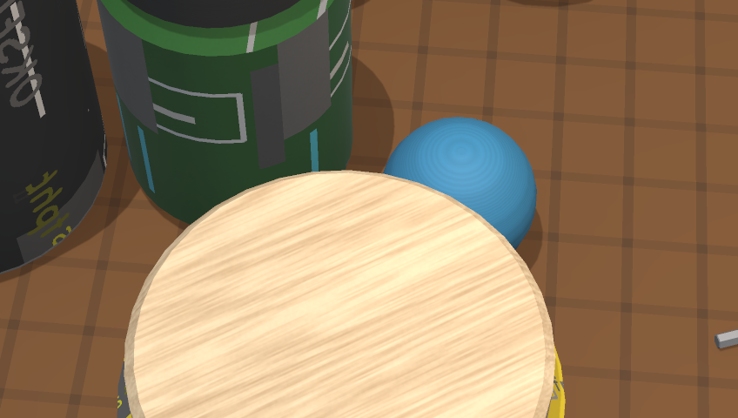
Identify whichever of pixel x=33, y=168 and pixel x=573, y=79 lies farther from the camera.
pixel x=573, y=79

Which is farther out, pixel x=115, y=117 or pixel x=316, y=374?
pixel x=115, y=117

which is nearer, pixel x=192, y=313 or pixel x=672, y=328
pixel x=192, y=313

